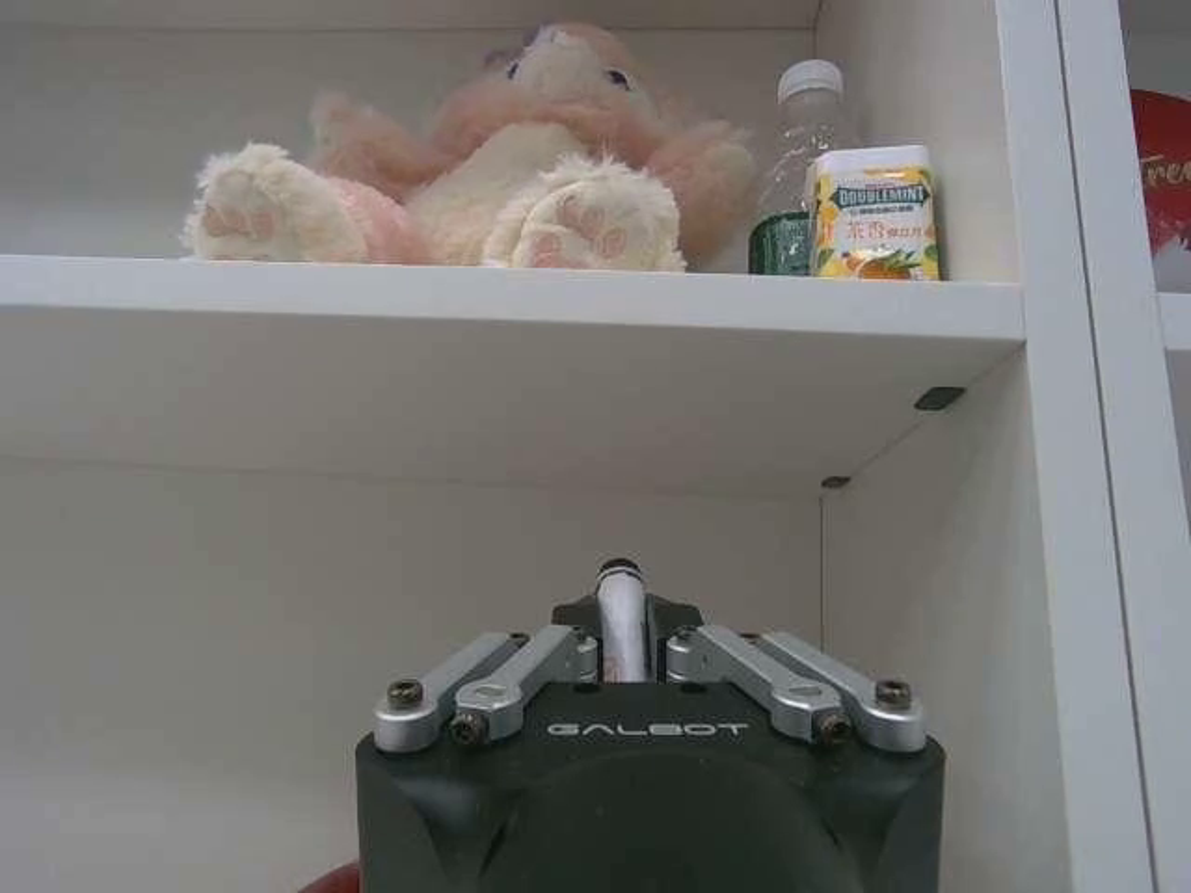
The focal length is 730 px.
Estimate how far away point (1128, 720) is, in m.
0.180
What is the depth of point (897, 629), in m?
0.296
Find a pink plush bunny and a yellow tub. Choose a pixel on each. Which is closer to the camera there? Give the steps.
Pink plush bunny: pixel (488, 157), depth ≈ 37.3 cm
Yellow tub: pixel (873, 213), depth ≈ 26.7 cm
Compare the depths: 26.7 < 37.3
Closer to the camera: yellow tub
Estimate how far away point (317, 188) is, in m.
0.256
